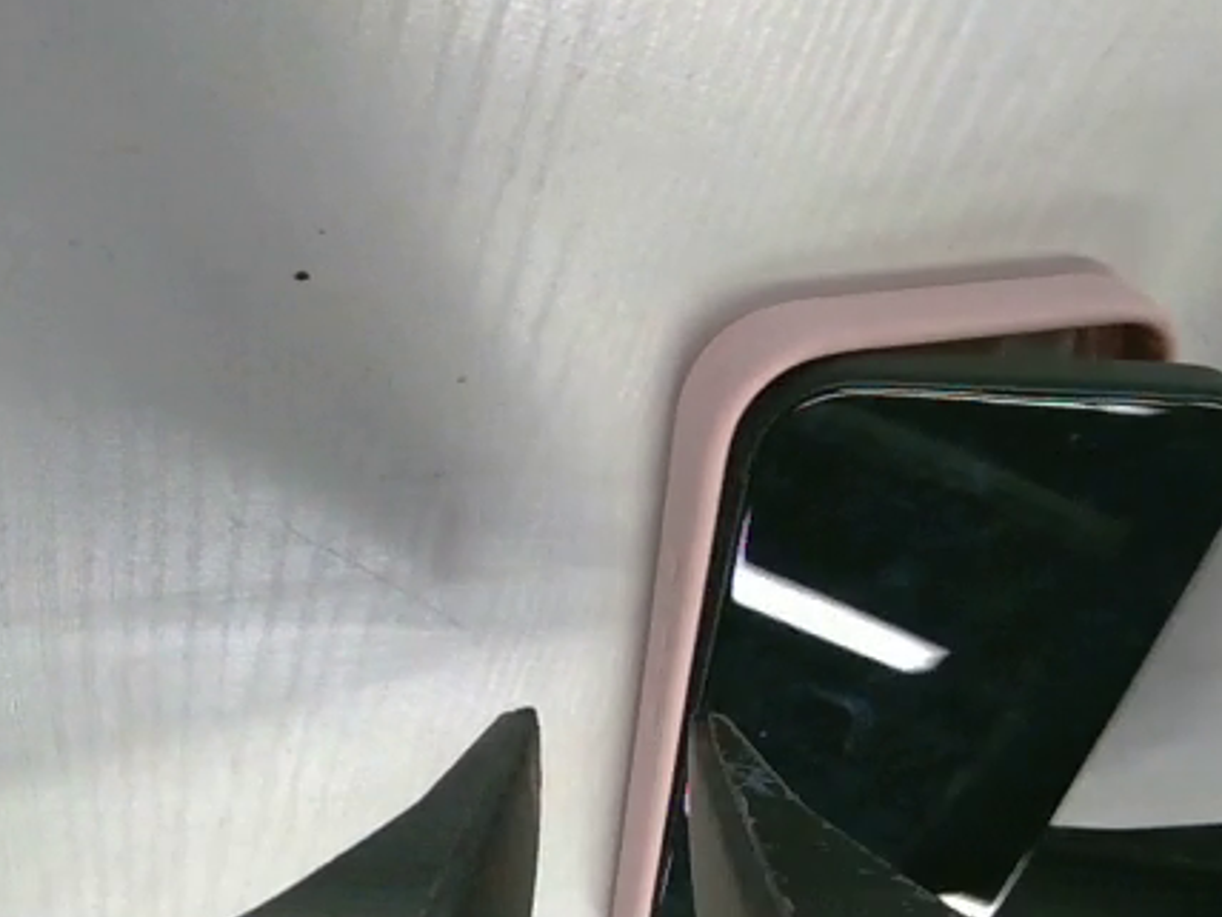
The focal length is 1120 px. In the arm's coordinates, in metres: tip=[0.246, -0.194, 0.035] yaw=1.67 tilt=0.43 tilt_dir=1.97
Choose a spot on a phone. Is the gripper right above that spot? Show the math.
Phone: at (960, 618)
Where the gripper would land: (552, 630)
Gap right in the image: about 0.054 m
Gap up in the image: about 0.002 m
Image right, in the arm's axes = (cos(yaw), sin(yaw)) = (cos(1.67), sin(1.67)) = (-0.099, 0.995)
Image up, in the arm's axes = (-sin(yaw), cos(yaw)) = (-0.995, -0.099)
Move = gap right * image right + gap up * image up = 0.054 * (-0.099, 0.995) + 0.002 * (-0.995, -0.099) = (-0.007, 0.054) m
Goal = tip + move = (0.246, -0.194) + (-0.007, 0.054) = (0.239, -0.140) m
Length of the move = sqrt((-0.007)^2 + 0.054^2) = 0.054 m
Lined up (within 0.02 m)? 0.054 >= 0.02, so no
